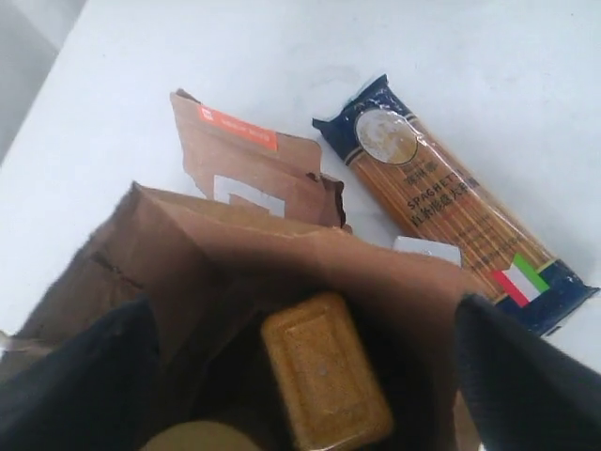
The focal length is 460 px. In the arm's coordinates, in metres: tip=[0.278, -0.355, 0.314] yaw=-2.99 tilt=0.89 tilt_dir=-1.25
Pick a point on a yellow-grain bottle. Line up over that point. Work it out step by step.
Yellow-grain bottle: pixel (324, 371)
Where the gripper would land: (358, 399)
Gap right in the picture ~ -0.018 m
Gap up in the picture ~ 0.015 m
Picture right, in the arm's axes = (cos(yaw), sin(yaw)) = (cos(-2.99), sin(-2.99)) = (-0.989, -0.151)
Picture up, in the arm's axes = (-sin(yaw), cos(yaw)) = (0.151, -0.989)
Move = gap right * picture right + gap up * picture up = -0.018 * (-0.989, -0.151) + 0.015 * (0.151, -0.989) = (0.020, -0.012) m
New position = tip + move = (0.278, -0.355) + (0.020, -0.012) = (0.298, -0.367) m
Distance to move = sqrt(0.020**2 + (-0.012)**2) = 0.023 m
Lined up before moving (within 0.02 m)? 0.023 >= 0.02, so no
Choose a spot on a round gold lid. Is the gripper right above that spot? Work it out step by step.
Round gold lid: pixel (198, 437)
Where the gripper would land: (358, 399)
Gap right in the picture ~ -0.083 m
Gap up in the picture ~ -0.017 m
Picture right, in the arm's axes = (cos(yaw), sin(yaw)) = (cos(-2.99), sin(-2.99)) = (-0.989, -0.151)
Picture up, in the arm's axes = (-sin(yaw), cos(yaw)) = (0.151, -0.989)
Move = gap right * picture right + gap up * picture up = -0.083 * (-0.989, -0.151) + (-0.017) * (0.151, -0.989) = (0.080, 0.029) m
New position = tip + move = (0.278, -0.355) + (0.080, 0.029) = (0.358, -0.326) m
Distance to move = sqrt(0.080**2 + 0.029**2) = 0.085 m
Lined up (within 0.02 m)? 0.085 >= 0.02, so no
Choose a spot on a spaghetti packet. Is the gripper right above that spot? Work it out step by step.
Spaghetti packet: pixel (451, 201)
Where the gripper would land: (358, 399)
Gap right in the picture ~ 0.082 m
Gap up in the picture ~ 0.179 m
Picture right, in the arm's axes = (cos(yaw), sin(yaw)) = (cos(-2.99), sin(-2.99)) = (-0.989, -0.151)
Picture up, in the arm's axes = (-sin(yaw), cos(yaw)) = (0.151, -0.989)
Move = gap right * picture right + gap up * picture up = 0.082 * (-0.989, -0.151) + 0.179 * (0.151, -0.989) = (-0.054, -0.189) m
New position = tip + move = (0.278, -0.355) + (-0.054, -0.189) = (0.224, -0.544) m
Distance to move = sqrt((-0.054)**2 + (-0.189)**2) = 0.197 m
Lined up (within 0.02 m)? 0.197 >= 0.02, so no
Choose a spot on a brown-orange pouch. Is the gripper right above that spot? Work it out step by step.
Brown-orange pouch: pixel (254, 173)
Where the gripper would land: (358, 399)
Gap right in the picture ~ -0.070 m
Gap up in the picture ~ 0.160 m
Picture right, in the arm's axes = (cos(yaw), sin(yaw)) = (cos(-2.99), sin(-2.99)) = (-0.989, -0.151)
Picture up, in the arm's axes = (-sin(yaw), cos(yaw)) = (0.151, -0.989)
Move = gap right * picture right + gap up * picture up = -0.070 * (-0.989, -0.151) + 0.160 * (0.151, -0.989) = (0.093, -0.148) m
New position = tip + move = (0.278, -0.355) + (0.093, -0.148) = (0.371, -0.503) m
Distance to move = sqrt(0.093**2 + (-0.148)**2) = 0.175 m
Lined up (within 0.02 m)? 0.175 >= 0.02, so no
